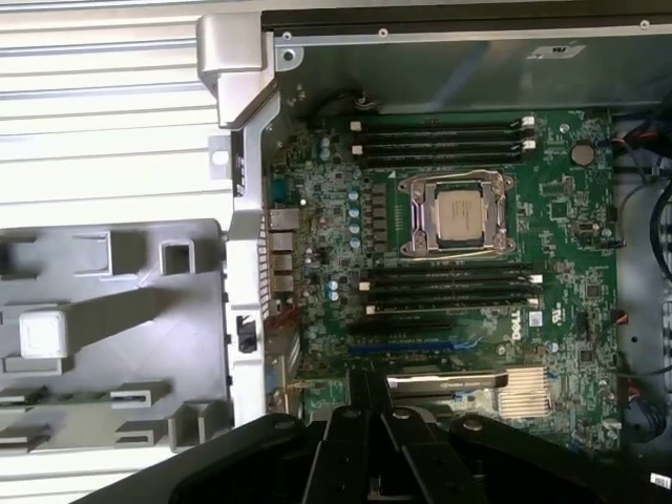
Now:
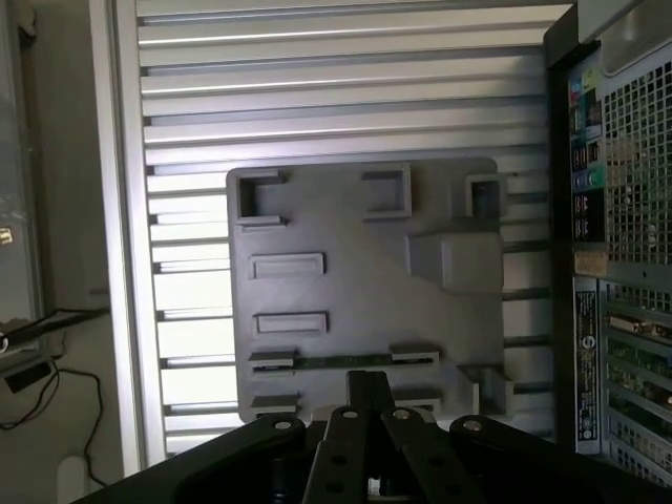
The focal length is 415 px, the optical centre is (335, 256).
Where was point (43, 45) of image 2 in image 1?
out of view
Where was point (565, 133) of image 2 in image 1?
hidden
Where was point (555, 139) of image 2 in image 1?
hidden
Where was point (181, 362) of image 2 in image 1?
out of view
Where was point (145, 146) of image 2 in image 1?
out of view
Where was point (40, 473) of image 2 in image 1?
out of view
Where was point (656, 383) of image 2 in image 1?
hidden
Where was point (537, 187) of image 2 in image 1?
hidden
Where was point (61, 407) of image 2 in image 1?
out of view
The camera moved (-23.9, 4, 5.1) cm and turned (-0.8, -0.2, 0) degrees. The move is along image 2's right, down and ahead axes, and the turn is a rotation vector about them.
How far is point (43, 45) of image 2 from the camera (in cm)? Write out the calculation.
Match in image 1: out of view, so can't triangulate
Estimated depth ≈ 114.8 cm
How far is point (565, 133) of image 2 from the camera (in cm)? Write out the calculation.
Match in image 1: hidden, so can't triangulate
Estimated depth ≈ 31.5 cm
